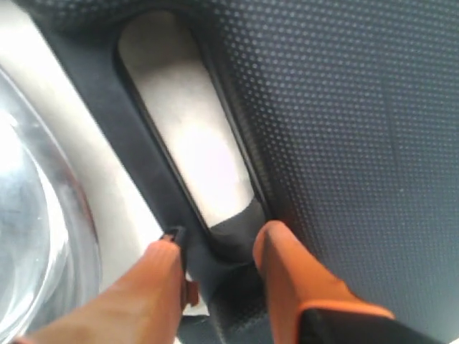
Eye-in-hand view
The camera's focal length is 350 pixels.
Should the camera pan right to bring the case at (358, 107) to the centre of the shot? yes
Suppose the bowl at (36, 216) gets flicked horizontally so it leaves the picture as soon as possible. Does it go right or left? left
